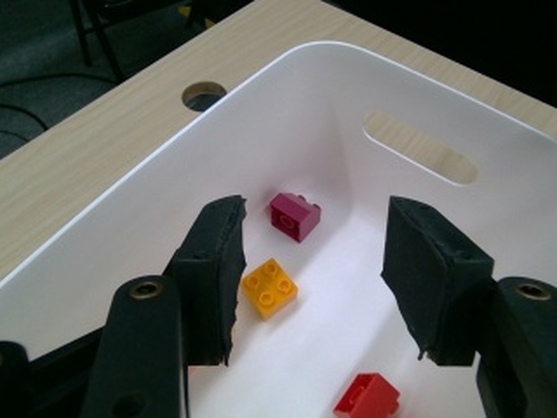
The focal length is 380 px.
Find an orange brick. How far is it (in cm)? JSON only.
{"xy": [268, 288], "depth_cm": 27.6}
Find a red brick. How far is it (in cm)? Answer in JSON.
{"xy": [366, 396], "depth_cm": 22.8}
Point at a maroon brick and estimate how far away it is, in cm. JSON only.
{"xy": [295, 215], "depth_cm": 29.6}
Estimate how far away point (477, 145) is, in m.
0.224
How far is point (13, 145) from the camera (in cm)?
118.8
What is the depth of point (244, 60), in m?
0.454
